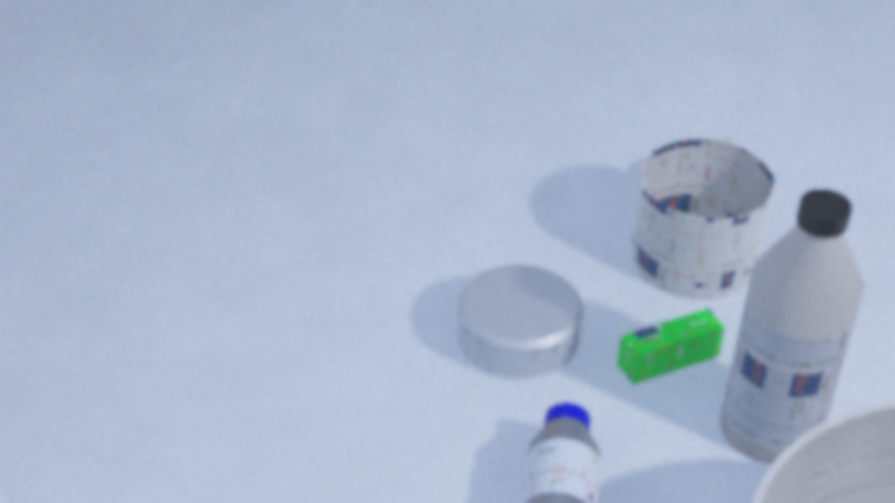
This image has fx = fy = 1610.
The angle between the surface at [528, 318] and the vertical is 90°.
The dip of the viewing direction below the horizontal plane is 40°.
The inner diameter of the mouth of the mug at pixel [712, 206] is 90 mm.
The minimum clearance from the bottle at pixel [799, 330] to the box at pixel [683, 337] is 36 mm.
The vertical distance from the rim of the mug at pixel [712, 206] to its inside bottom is 70 mm.
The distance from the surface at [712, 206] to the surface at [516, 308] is 202 mm.
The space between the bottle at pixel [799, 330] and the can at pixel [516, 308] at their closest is 104 mm.
